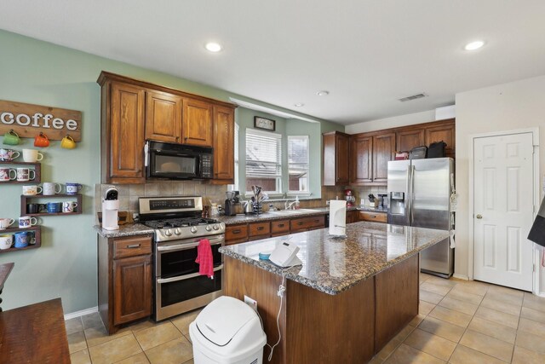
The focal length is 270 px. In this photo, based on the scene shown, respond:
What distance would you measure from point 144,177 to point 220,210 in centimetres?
112

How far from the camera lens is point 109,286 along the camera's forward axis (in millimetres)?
2348

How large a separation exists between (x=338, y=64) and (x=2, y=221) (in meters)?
3.51

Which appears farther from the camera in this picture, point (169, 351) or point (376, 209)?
point (376, 209)

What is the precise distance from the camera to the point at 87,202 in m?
2.71

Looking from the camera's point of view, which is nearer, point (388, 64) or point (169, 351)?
point (169, 351)

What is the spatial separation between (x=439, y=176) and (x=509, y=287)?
5.33 ft

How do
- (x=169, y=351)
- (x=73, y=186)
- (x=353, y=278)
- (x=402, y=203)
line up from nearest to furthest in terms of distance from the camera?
(x=353, y=278) < (x=169, y=351) < (x=73, y=186) < (x=402, y=203)

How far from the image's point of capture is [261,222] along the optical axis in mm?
3414

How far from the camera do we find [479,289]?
135 inches

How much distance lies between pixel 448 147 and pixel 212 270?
12.9 ft

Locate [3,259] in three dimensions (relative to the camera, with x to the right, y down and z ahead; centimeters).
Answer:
(-233, 67, 231)

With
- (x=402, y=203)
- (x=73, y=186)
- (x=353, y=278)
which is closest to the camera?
(x=353, y=278)

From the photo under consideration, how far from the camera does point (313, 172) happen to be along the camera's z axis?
5352 mm

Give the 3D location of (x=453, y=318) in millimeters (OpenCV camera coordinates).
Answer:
(1815, 1367, 2680)

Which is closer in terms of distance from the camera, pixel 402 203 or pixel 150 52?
pixel 150 52

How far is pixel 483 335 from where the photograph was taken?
2.38 meters

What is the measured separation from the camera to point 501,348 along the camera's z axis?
219cm

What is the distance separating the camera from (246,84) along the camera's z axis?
3.56 m

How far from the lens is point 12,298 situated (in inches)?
92.4

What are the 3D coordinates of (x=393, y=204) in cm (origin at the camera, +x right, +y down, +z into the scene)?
(199, 36, 438)

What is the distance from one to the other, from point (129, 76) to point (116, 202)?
1409 millimetres

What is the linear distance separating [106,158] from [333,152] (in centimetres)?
381
